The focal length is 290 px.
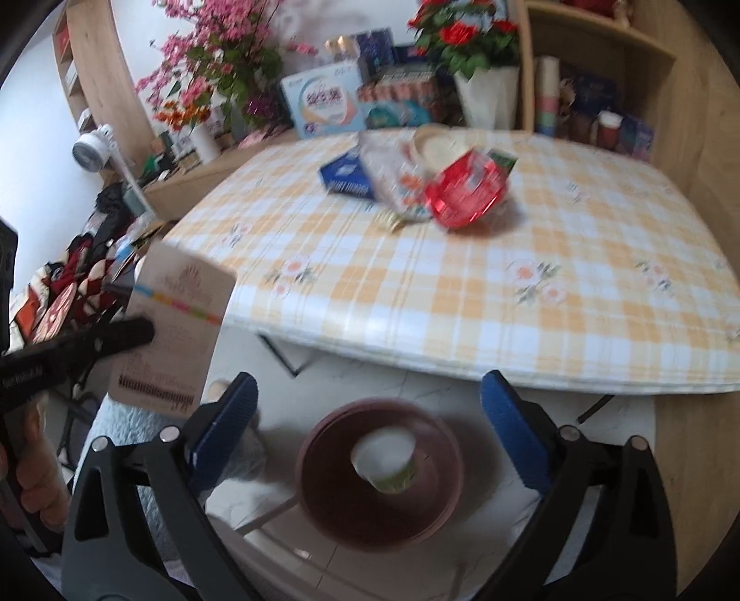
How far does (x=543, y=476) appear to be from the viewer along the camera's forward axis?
2.24 inches

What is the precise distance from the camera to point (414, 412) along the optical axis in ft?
1.420

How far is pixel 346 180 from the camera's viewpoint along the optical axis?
0.402 meters

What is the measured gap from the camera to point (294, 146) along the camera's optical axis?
71.8cm

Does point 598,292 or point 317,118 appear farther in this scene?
point 317,118

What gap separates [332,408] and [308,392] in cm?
9.0

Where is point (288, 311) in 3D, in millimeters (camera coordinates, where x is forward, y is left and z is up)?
(311, 91, -16)

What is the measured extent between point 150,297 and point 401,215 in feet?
0.967

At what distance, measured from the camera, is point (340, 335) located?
0.284 meters

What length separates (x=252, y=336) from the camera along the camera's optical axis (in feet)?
3.098

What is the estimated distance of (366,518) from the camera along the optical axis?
17.79 inches

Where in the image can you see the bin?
(324,509)

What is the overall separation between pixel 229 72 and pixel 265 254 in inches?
37.17

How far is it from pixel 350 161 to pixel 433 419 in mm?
438

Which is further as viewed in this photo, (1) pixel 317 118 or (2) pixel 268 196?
(1) pixel 317 118

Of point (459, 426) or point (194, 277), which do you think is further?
point (459, 426)

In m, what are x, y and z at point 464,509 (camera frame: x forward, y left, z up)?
(0.489, -0.214, -0.485)

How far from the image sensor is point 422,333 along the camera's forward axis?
0.259m
